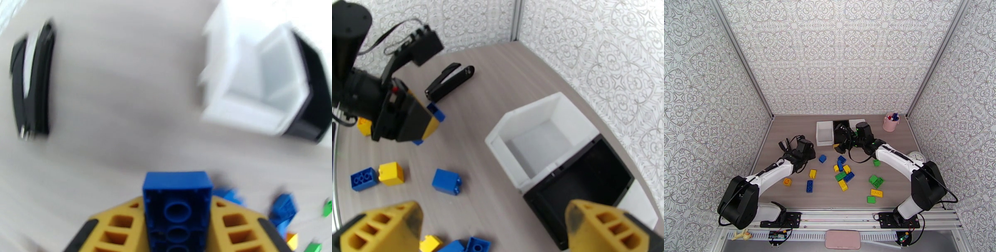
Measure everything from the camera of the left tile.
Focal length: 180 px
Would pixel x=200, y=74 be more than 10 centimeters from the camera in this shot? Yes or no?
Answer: Yes
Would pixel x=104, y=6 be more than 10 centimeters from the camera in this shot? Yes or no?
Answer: Yes
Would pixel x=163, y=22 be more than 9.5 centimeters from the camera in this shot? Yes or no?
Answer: Yes
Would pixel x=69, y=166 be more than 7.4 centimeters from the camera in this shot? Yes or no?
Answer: Yes
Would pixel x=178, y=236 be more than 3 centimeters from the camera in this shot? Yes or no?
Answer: Yes
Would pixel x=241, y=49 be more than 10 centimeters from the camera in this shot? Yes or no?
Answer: Yes
